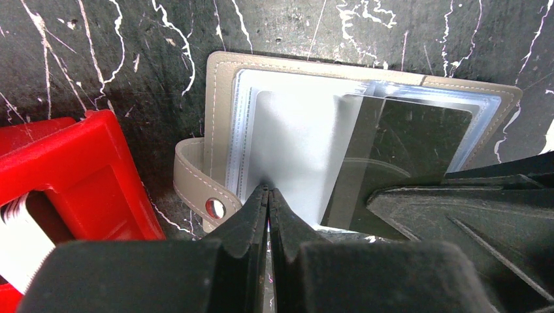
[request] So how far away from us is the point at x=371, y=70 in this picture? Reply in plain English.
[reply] Around 13.1 centimetres.
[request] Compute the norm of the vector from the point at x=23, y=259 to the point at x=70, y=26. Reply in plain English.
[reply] I'd say 8.0 centimetres.
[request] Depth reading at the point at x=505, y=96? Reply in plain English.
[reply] About 15.2 centimetres from the camera.
